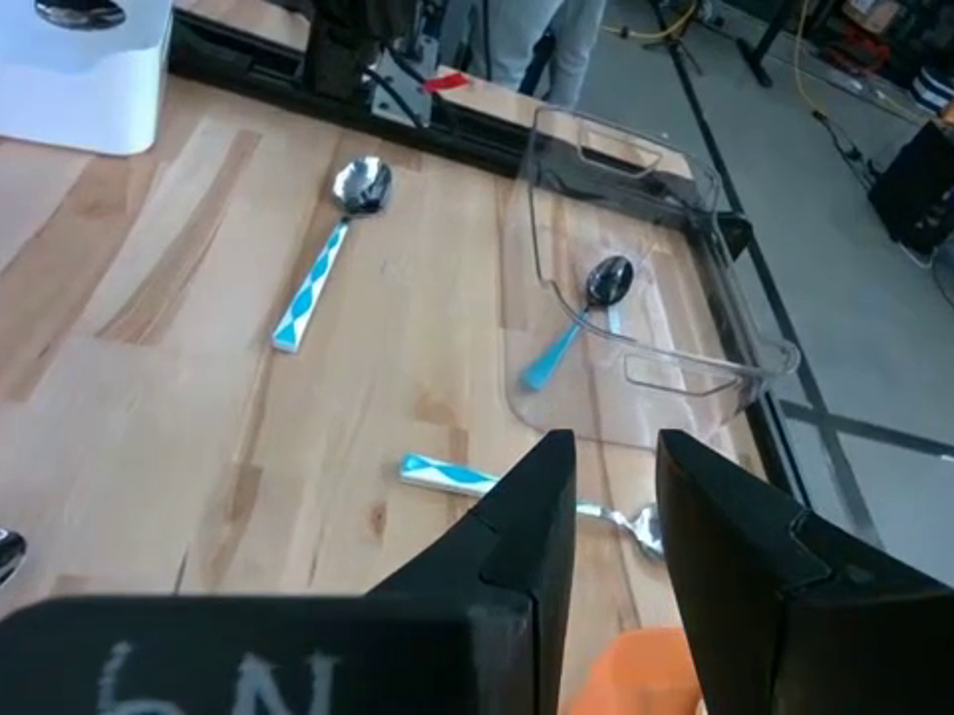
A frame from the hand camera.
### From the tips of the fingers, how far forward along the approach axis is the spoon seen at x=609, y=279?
42.0 centimetres

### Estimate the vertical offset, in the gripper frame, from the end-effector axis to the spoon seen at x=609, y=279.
7.5 centimetres down

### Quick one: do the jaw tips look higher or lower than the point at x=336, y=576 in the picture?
higher

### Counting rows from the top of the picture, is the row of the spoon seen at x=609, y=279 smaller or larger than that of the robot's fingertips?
smaller

